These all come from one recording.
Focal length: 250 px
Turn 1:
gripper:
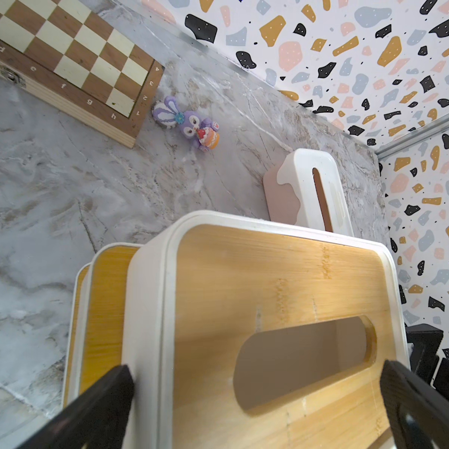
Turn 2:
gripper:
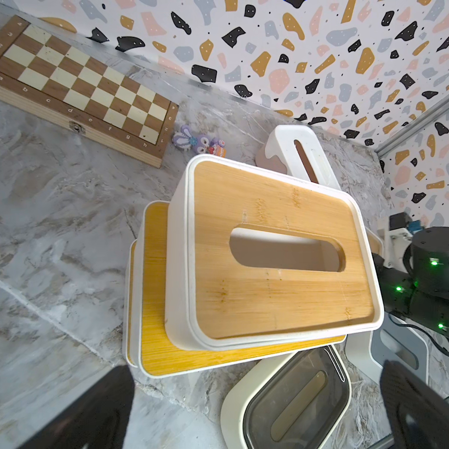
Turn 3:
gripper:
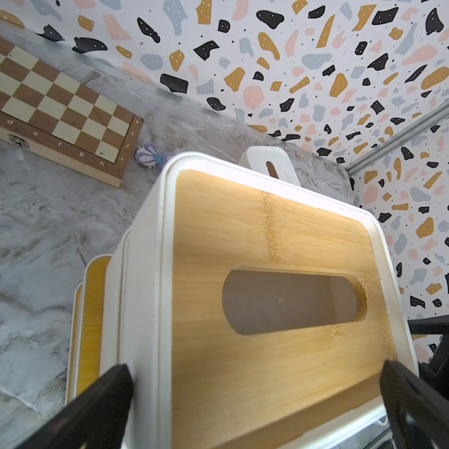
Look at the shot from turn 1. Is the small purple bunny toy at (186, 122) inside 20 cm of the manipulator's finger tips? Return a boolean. false
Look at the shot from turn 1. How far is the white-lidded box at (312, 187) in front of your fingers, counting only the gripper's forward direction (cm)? 35.1 cm
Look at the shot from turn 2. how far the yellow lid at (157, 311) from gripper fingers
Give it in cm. 11.5 cm
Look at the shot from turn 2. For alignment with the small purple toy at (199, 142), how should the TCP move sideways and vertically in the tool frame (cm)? left: 10.8 cm / up: 2.0 cm
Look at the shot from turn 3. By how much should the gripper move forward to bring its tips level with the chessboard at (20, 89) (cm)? 30.7 cm
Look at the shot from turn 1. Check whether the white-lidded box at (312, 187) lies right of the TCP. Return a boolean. true
